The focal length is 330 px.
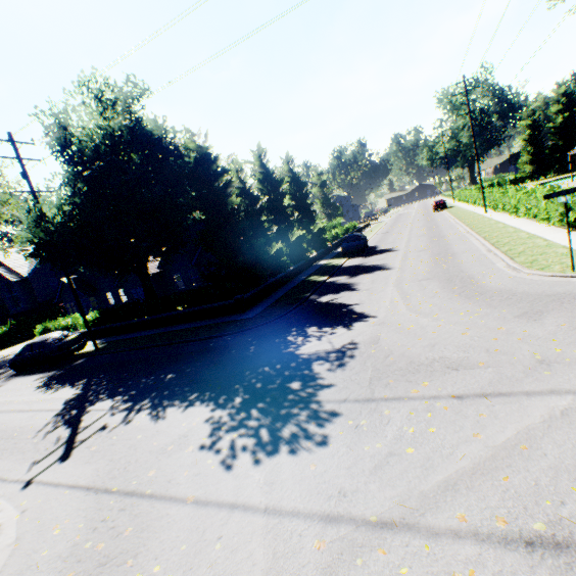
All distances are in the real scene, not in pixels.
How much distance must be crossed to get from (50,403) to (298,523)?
38.2 feet

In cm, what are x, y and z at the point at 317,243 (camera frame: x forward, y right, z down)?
(3434, 303, -464)

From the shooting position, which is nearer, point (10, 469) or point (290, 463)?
point (290, 463)

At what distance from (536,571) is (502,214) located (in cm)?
2889

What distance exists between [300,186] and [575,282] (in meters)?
26.4

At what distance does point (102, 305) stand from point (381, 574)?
39.6m

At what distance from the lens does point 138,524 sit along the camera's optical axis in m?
4.96

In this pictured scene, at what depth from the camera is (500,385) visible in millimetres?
5866

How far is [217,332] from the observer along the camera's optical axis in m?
14.9

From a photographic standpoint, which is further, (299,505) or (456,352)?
(456,352)

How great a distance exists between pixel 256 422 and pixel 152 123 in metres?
20.4

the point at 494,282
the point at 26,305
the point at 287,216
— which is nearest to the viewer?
the point at 494,282

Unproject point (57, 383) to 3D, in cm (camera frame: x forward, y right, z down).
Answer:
(1430, -1021, 423)

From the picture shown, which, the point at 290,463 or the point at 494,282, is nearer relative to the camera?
the point at 290,463

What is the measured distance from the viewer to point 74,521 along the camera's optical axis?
541 cm

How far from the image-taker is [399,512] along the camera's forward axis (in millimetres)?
4011

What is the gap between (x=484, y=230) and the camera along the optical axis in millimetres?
21709

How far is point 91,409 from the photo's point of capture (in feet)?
33.5

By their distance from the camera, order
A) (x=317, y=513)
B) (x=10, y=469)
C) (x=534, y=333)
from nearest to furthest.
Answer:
(x=317, y=513)
(x=534, y=333)
(x=10, y=469)

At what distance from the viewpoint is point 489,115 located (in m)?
68.5

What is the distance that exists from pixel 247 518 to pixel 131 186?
16.1 meters

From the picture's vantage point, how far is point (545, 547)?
3233 millimetres

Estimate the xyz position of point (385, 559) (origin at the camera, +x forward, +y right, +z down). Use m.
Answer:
(3.53, 1.05, 2.94)
